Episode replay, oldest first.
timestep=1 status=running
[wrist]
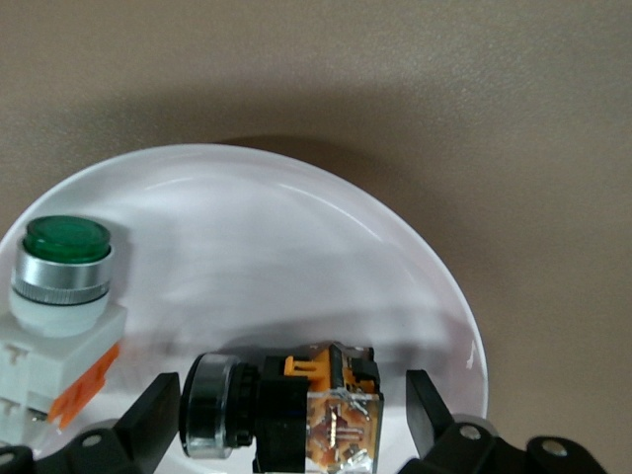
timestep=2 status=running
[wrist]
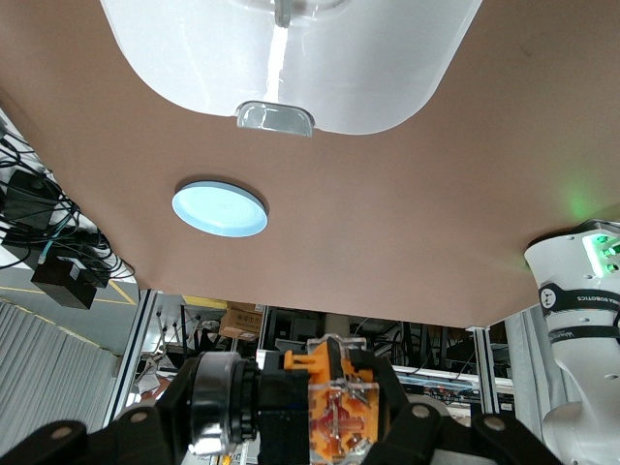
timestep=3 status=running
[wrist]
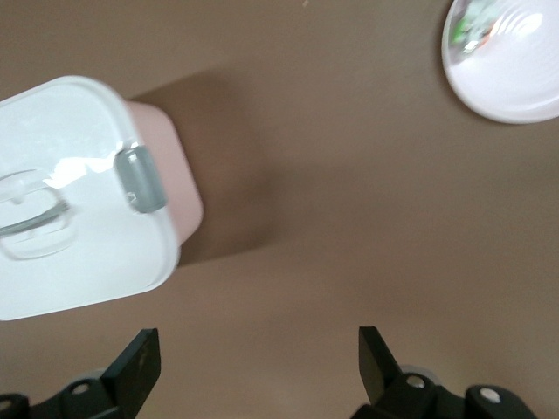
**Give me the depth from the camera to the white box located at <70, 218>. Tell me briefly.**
Close to 365 millimeters.

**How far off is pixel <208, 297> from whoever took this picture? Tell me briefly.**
545 millimeters, roughly.

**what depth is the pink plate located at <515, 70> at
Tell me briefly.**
Maybe 378 millimeters.

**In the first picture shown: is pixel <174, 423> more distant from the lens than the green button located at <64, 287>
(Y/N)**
Y

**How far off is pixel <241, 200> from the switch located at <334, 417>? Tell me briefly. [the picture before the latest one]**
About 602 millimeters, straight-line.

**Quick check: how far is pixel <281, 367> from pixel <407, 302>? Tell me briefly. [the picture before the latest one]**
Looks like 1059 millimeters.

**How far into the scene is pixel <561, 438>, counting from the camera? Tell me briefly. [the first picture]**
Close to 96 millimeters.

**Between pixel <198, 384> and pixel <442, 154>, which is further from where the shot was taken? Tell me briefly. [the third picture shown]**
pixel <198, 384>

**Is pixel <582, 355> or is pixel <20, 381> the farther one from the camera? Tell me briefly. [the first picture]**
Looks like pixel <582, 355>.

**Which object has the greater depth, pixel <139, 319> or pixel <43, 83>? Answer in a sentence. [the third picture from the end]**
It's pixel <139, 319>.

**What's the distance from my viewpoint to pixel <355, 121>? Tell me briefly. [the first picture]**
Approximately 125 millimeters.

